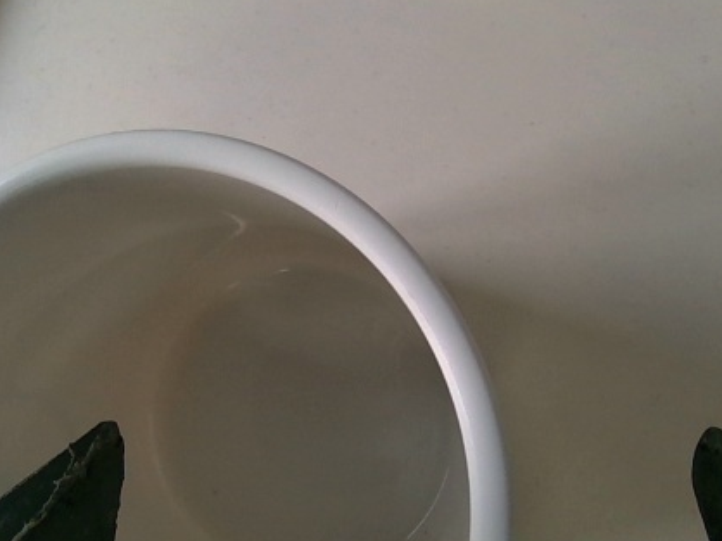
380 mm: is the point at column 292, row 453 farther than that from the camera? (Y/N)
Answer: N
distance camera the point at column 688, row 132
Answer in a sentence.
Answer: Relative to the camera, the point at column 688, row 132 sits at a depth of 164 mm.
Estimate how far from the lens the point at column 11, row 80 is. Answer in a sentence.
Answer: From the viewpoint of this photo, the point at column 11, row 80 is 198 mm away.
